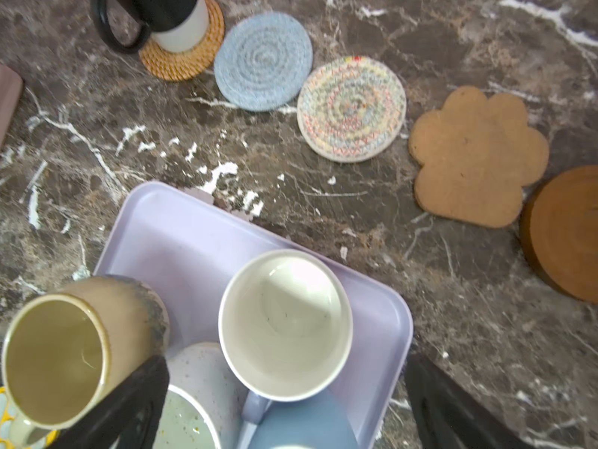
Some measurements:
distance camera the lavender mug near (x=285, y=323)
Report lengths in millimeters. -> 239 millimeters
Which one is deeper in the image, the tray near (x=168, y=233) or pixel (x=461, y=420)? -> the tray near (x=168, y=233)
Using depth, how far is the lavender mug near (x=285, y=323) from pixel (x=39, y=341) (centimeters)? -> 19.7 centimeters
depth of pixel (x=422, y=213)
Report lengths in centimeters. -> 24.8 centimeters
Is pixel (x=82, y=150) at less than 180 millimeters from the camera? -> no
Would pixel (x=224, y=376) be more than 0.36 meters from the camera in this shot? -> no
